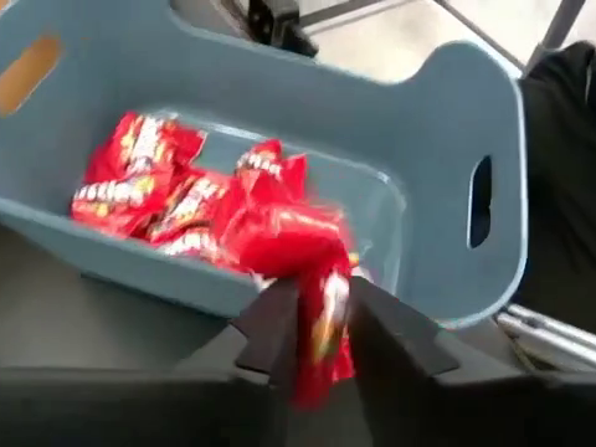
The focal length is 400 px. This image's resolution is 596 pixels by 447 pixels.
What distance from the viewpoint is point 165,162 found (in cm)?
28.6

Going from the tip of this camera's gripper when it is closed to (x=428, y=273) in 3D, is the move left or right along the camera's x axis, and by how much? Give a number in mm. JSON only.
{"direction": "right", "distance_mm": 74}

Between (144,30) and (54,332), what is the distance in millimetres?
209

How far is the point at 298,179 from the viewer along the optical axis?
0.28 metres

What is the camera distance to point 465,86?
9.86 inches

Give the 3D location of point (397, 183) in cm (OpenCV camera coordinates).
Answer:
(7.7, -3.1, 31.3)

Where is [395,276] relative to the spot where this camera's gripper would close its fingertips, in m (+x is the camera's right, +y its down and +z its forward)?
(0.059, 0.015, 0.161)

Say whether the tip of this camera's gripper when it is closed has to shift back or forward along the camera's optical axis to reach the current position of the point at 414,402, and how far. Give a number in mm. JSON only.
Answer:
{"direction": "back", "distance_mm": 48}

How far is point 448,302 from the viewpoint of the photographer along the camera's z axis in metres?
0.21

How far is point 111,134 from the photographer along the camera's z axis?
0.29 meters

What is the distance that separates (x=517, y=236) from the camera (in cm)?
18.4

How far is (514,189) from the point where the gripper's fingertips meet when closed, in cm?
13.8

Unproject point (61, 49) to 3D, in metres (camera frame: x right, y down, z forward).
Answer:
(-0.144, -0.106, 0.238)

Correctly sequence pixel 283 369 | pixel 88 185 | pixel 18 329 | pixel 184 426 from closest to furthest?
pixel 184 426 → pixel 283 369 → pixel 18 329 → pixel 88 185

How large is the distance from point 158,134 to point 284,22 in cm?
15.5

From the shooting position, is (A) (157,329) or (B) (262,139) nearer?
(A) (157,329)

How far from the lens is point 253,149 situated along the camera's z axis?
0.29 meters

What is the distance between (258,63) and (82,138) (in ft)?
0.44

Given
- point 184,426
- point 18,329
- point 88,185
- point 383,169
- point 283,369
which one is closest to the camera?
point 184,426

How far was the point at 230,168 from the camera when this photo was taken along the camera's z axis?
0.30 metres

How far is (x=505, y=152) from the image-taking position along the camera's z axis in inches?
8.48

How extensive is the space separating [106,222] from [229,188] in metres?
0.08

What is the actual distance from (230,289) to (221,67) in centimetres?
18.8

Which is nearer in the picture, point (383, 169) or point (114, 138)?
point (114, 138)

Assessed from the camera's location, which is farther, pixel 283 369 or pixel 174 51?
pixel 174 51

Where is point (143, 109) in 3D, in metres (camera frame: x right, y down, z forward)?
(-0.123, -0.091, 0.316)

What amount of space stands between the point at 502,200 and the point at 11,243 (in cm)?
30.1
